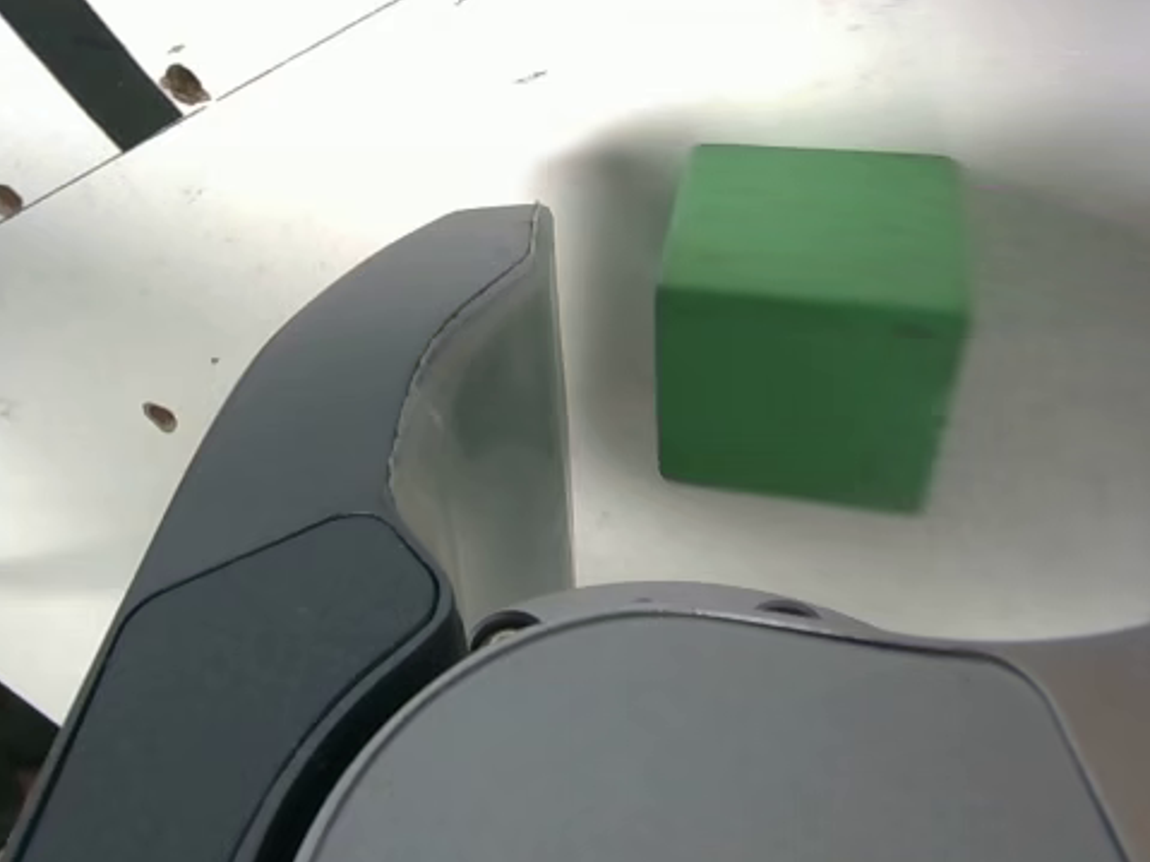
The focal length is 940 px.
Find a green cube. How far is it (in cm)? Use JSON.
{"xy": [812, 322], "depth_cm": 12.2}
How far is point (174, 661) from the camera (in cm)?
6.7
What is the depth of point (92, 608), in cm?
33.0
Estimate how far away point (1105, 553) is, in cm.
18.7
